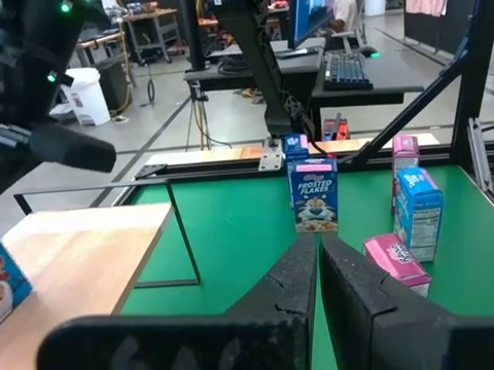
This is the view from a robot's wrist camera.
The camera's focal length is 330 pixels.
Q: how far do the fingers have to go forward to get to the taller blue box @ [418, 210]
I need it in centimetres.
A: 30.2 centimetres
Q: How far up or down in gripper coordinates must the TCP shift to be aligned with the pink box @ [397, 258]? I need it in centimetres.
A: 12.3 centimetres down
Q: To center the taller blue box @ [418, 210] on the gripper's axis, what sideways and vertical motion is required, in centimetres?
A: 16.0 centimetres right / 11.9 centimetres down
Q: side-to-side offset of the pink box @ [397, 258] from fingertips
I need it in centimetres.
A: 9.9 centimetres right
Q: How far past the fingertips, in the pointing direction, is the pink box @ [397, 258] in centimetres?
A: 19.0 centimetres
